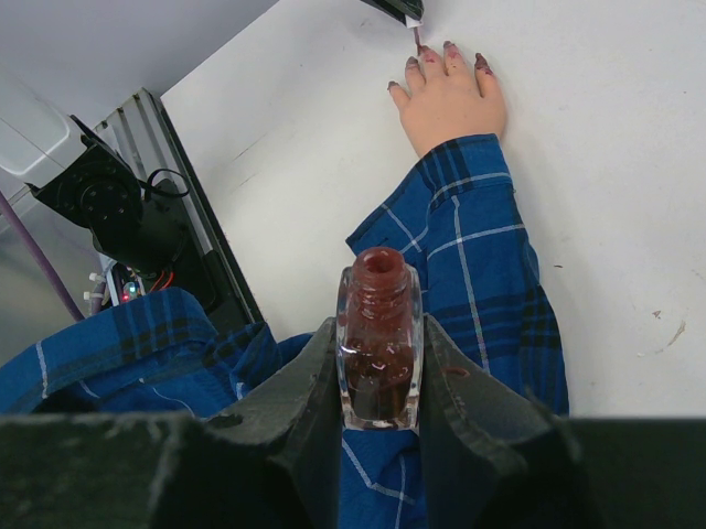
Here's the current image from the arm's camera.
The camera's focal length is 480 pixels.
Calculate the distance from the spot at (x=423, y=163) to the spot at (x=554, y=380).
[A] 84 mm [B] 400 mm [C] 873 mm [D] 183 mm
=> D
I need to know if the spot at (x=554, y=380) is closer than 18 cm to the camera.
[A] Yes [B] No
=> B
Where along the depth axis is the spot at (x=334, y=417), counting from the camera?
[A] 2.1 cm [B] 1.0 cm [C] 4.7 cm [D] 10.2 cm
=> D
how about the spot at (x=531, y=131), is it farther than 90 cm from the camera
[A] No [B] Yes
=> A
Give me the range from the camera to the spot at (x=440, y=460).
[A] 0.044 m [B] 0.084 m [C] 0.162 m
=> B
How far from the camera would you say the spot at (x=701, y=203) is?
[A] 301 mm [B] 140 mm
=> A
